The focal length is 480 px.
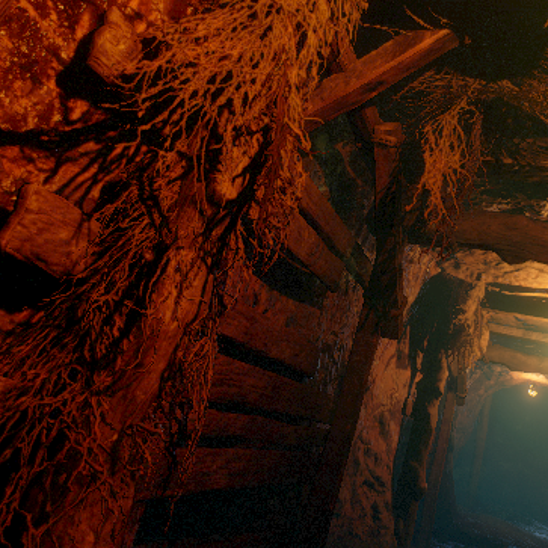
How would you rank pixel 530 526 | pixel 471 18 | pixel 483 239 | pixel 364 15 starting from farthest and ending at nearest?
pixel 530 526 → pixel 483 239 → pixel 364 15 → pixel 471 18

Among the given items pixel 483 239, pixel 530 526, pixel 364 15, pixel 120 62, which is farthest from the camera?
pixel 530 526

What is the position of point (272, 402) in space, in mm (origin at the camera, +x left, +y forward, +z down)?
(-16, 3331, 856)

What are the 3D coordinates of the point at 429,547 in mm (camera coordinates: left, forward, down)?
(-2933, 8909, 5050)

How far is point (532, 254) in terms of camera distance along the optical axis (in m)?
4.02

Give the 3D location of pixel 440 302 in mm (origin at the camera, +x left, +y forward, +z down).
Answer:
(-2668, 7409, 455)

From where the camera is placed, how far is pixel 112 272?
1.76 metres

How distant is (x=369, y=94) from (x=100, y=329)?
2.08 m

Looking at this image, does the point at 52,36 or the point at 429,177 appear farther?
the point at 429,177

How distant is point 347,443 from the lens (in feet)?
13.1

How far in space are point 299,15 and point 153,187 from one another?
3.21 ft

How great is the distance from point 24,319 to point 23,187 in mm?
536

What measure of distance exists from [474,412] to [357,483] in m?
12.3

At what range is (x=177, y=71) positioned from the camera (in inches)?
70.2

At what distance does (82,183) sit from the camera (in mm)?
2025

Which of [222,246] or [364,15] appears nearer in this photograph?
[222,246]

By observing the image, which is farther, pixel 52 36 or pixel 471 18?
pixel 471 18

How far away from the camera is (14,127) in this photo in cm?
178

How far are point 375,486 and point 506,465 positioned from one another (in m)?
17.4

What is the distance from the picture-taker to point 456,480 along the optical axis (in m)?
18.0

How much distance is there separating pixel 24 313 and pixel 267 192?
101 centimetres

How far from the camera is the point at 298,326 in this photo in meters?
4.07

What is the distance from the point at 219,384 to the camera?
109 inches
